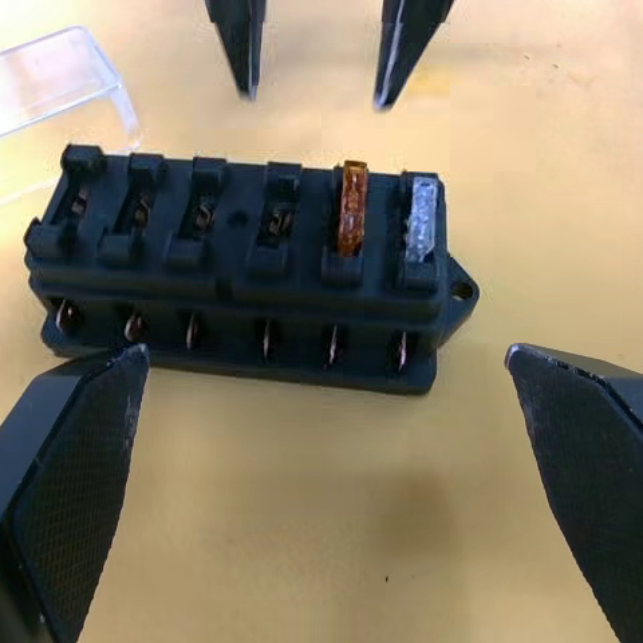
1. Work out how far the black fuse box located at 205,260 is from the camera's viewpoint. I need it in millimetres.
112 mm
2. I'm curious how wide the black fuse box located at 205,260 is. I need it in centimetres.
4.9 cm
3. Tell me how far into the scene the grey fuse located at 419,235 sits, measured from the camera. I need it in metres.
0.108 m
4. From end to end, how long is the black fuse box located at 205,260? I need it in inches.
4.1 in
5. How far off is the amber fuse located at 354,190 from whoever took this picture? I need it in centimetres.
11.2 cm
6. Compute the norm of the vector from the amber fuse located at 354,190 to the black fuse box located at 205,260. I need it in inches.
1.4 in
